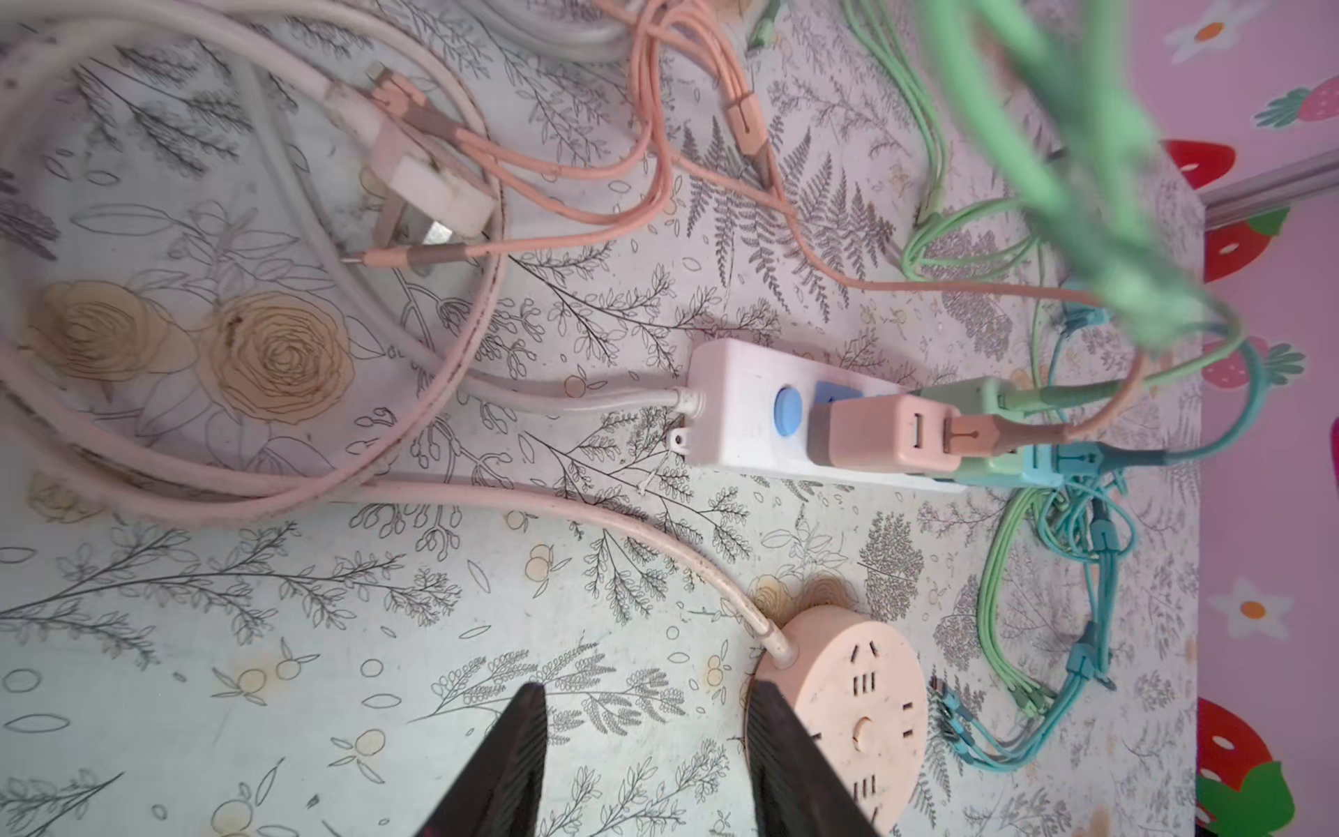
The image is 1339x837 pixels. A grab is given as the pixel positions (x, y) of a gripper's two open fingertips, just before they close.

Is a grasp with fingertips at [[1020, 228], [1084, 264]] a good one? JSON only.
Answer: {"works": false, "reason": "misses"}

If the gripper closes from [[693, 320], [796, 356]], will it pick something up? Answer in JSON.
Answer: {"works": false, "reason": "finger_hits_object"}

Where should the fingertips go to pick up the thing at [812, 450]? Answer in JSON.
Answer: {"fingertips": [[987, 391], [1059, 402]]}

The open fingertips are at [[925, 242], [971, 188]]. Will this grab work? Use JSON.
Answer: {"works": false, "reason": "finger_hits_object"}

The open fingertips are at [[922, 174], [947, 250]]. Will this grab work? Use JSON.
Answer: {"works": true}

